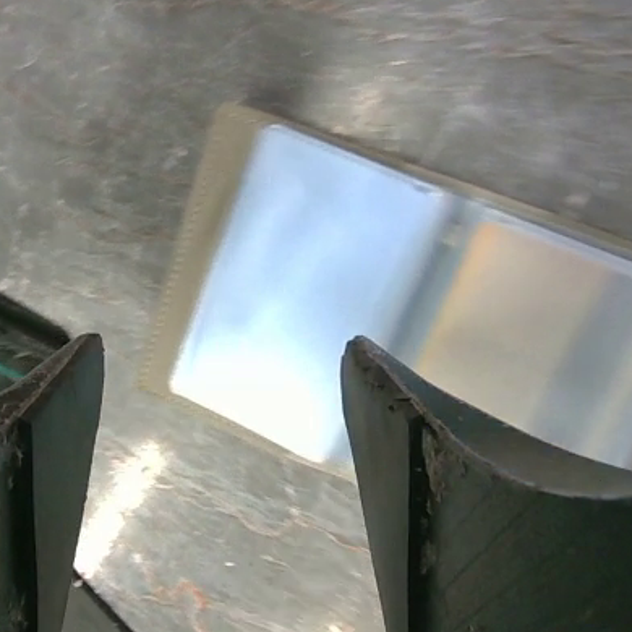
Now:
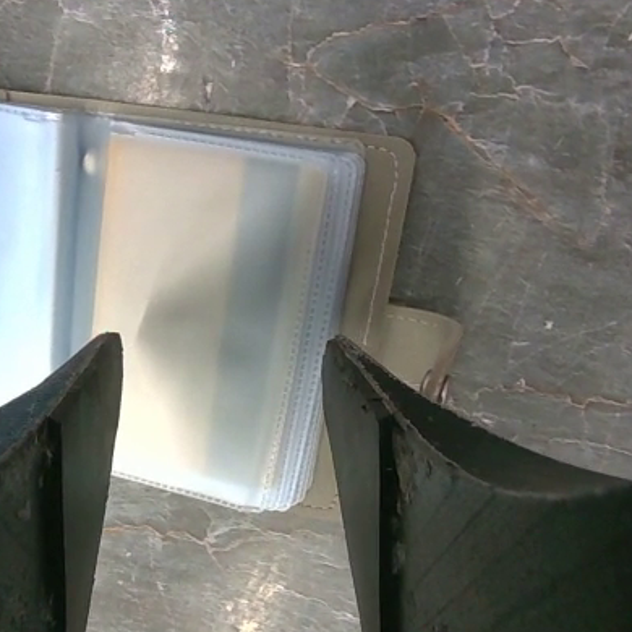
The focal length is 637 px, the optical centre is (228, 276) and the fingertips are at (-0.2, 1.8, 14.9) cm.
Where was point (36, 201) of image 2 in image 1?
[399, 257]
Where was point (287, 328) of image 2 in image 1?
[601, 430]
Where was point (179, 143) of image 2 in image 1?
[546, 241]
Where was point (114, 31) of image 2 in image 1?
[503, 132]
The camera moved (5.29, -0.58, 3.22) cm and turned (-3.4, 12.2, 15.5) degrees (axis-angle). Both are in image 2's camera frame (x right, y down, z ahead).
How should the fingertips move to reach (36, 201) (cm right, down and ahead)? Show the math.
In image 1: (399, 257)
Lens distortion: small
Without the rotation = (399, 257) rotated by (3.4, -12.2, -15.5) degrees = (246, 195)
Disparity in x = 246 − 36 = 210 px
Pixels from centre = 246 − 228 = 18 px
Depth = (focal length × move right − pixels from centre × move ahead) ÷ disparity = (637 × 5.29 − 18 × 3.22) ÷ 210 = (3369.73 − 57.96) ÷ 210 = 3311.77 ÷ 210 = 15.8 cm
Right of the camera = (x − centre x) × depth ÷ focal length = (36 − 228) × 15.8 ÷ 637 = -4.8 cm
Down from the camera = (y − centre y) × depth ÷ focal length = (201 − 276) × 15.8 ÷ 637 = -1.9 cm
From the fingertips = (right, down, depth) − fingertips = (-4.8, -1.9, 15.8) − (-0.2, 1.8, 14.9) = (-4.6, -3.7, 0.9) cm
Between the fingers? no
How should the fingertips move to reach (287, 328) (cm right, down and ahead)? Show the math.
In image 1: (601, 430)
Lens distortion: small
Without the rotation = (601, 430) rotated by (3.4, -12.2, -15.5) degrees = (455, 301)
Disparity in x = 455 − 287 = 168 px
Pixels from centre = 455 − 228 = 227 px
Depth = (focal length × move right − pixels from centre × move ahead) ÷ disparity = (637 × 5.29 − 227 × 3.22) ÷ 168 = (3369.73 − 730.94) ÷ 168 = 2638.79 ÷ 168 = 15.7 cm
Right of the camera = (x − centre x) × depth ÷ focal length = (287 − 228) × 15.7 ÷ 637 = 1.5 cm
Down from the camera = (y − centre y) × depth ÷ focal length = (328 − 276) × 15.7 ÷ 637 = 1.3 cm
From the fingertips = (right, down, depth) − fingertips = (1.5, 1.3, 15.7) − (-0.2, 1.8, 14.9) = (1.7, -0.5, 0.8) cm
Between the fingers? maybe
